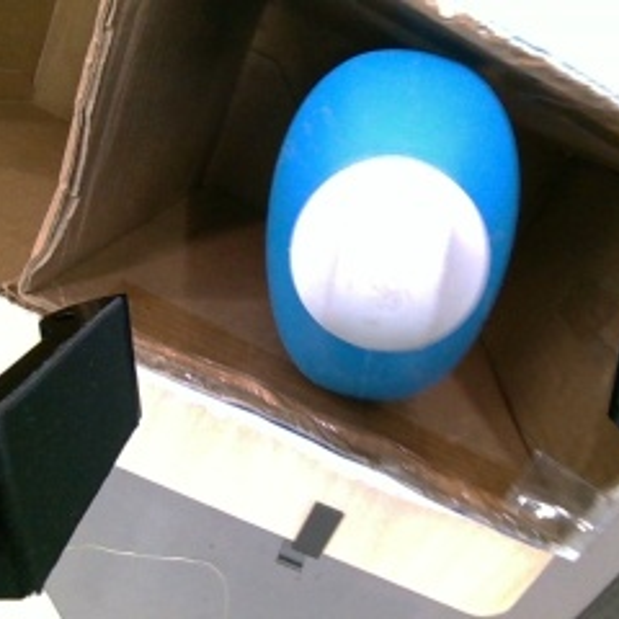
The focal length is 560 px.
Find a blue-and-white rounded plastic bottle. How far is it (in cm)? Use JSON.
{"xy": [395, 181], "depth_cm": 8.5}
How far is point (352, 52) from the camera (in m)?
0.257
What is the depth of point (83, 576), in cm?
46.3
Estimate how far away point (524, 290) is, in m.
0.243
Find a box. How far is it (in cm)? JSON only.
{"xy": [42, 148], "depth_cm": 22.9}
